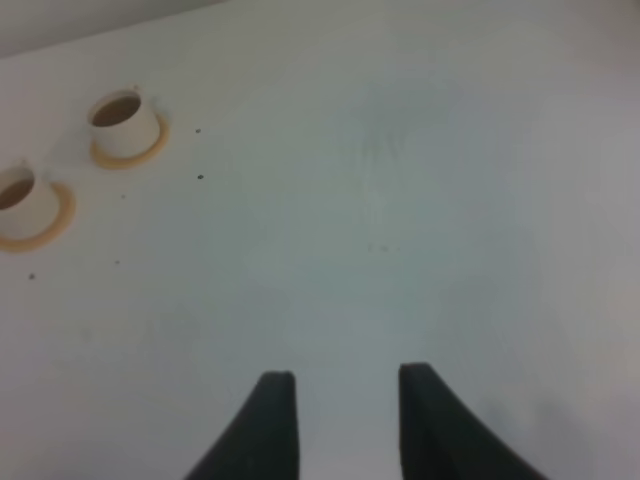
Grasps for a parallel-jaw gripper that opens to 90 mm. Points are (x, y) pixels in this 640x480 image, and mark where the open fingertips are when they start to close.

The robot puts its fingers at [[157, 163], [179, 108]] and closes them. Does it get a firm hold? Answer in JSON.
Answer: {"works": false, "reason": "slips"}

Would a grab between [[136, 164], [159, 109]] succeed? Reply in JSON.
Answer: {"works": true}

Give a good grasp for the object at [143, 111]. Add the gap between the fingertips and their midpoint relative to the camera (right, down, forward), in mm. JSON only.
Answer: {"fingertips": [[85, 154], [171, 119]], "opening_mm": 68, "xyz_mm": [-141, -80, 454]}

